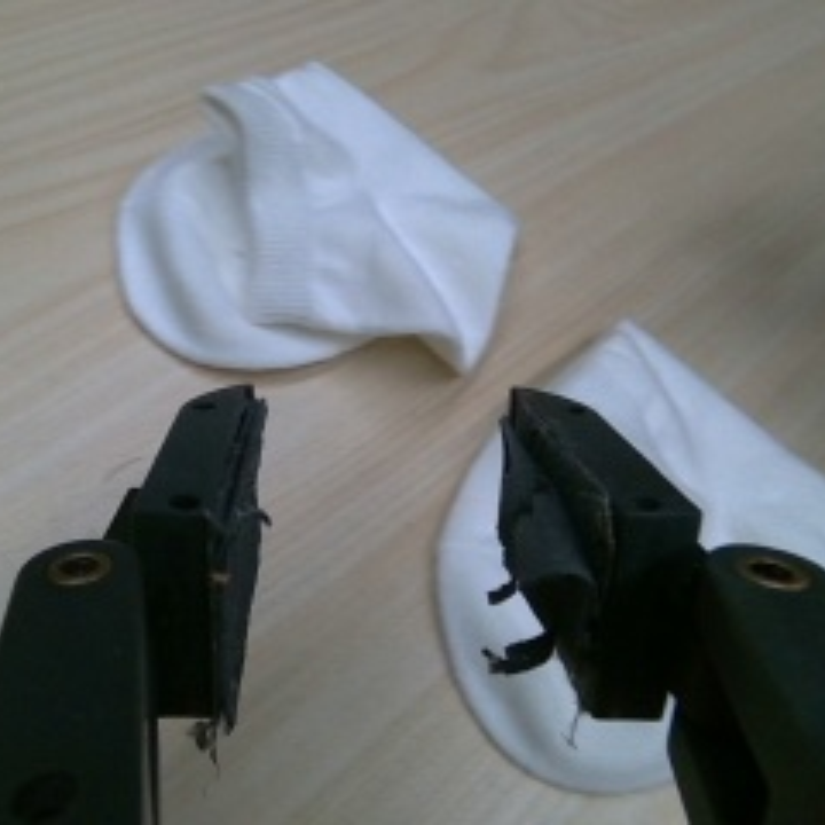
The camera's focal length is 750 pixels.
- I need the width of the white sock at (311,242).
[A] 0.199 m
[B] 0.384 m
[C] 0.103 m
[D] 0.054 m
- C
- depth of the white sock at (311,242)
[A] 0.180 m
[B] 0.118 m
[C] 0.275 m
- A
